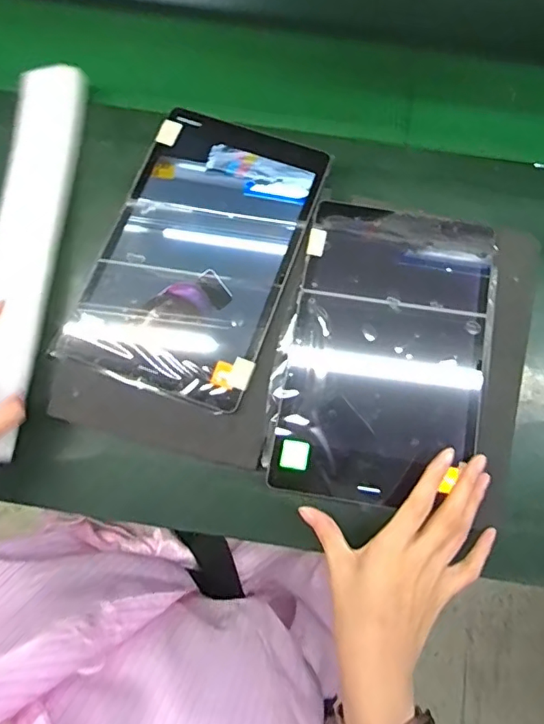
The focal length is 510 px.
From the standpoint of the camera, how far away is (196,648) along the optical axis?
12.87 inches

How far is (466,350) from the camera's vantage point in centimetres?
43.0

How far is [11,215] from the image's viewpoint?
1.666 ft

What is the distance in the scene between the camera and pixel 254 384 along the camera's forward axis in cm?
45.5

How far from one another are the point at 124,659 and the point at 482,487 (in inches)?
10.50

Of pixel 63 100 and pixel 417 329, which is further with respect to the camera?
pixel 63 100

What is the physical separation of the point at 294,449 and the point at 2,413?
0.745ft

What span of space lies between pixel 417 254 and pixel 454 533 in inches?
9.05

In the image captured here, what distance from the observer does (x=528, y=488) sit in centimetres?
44.9

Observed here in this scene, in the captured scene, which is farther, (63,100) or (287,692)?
(63,100)

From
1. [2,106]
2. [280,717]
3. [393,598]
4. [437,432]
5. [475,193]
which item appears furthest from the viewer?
[2,106]

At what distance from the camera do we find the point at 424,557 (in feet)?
1.274

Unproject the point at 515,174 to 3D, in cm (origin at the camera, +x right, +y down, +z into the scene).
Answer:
(25.0, -19.3, 46.8)

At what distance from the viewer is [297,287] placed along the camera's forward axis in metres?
0.457

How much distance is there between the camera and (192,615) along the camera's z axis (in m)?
0.351

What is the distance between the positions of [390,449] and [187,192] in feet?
0.975

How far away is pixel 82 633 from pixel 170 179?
14.04 inches

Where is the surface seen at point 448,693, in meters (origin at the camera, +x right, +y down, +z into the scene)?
(0.339, 0.595, 1.035)

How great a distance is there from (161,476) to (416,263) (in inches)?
11.47

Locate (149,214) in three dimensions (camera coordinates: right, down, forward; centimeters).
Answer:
(-10.9, -14.1, 47.7)

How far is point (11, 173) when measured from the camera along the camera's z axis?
513 millimetres

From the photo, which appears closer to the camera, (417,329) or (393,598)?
(393,598)

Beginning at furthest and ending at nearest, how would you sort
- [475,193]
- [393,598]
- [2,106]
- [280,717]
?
1. [2,106]
2. [475,193]
3. [393,598]
4. [280,717]
